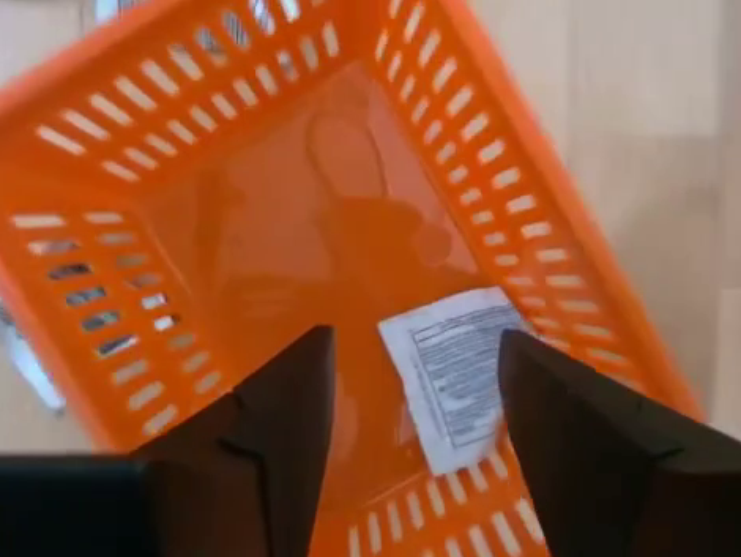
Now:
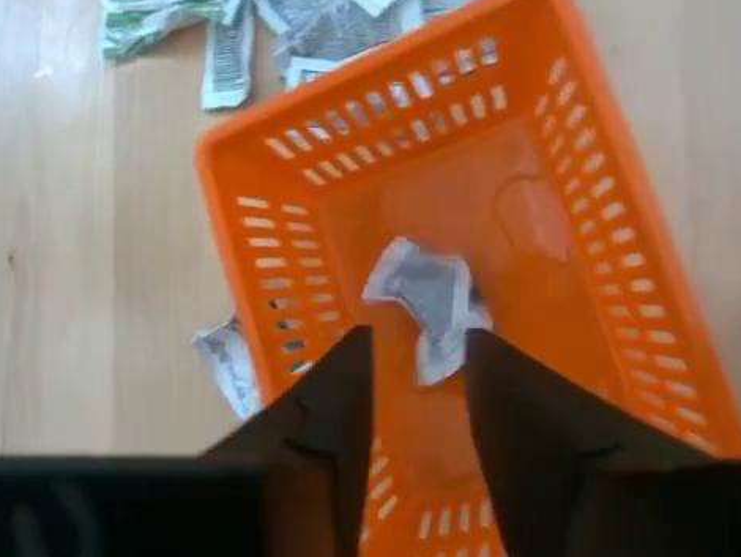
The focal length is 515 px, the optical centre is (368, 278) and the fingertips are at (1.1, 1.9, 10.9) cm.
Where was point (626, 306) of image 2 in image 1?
[516, 254]
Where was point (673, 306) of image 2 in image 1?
[579, 248]
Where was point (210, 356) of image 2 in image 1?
[2, 329]
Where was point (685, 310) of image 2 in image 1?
[592, 250]
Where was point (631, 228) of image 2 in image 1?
[515, 168]
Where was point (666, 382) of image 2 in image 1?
[574, 326]
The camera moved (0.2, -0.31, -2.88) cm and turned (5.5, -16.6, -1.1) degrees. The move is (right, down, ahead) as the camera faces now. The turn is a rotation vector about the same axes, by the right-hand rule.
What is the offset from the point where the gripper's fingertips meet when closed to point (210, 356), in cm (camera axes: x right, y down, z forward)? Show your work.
In image 1: (2, 329)
Lens distortion: small, but the point shifts too little to triangulate reliably
Estimated depth ≈ 22.1 cm
Right of the camera = (x − centre x) × depth ÷ focal length = (210 − 368) × 22.1 ÷ 515 = -6.8 cm
Down from the camera = (y − centre y) × depth ÷ focal length = (356 − 278) × 22.1 ÷ 515 = 3.3 cm
From the fingertips = (right, down, depth) − fingertips = (-6.8, 3.3, 22.1) − (1.1, 1.9, 10.9) = (-7.9, 1.4, 11.2) cm
Between the fingers? no
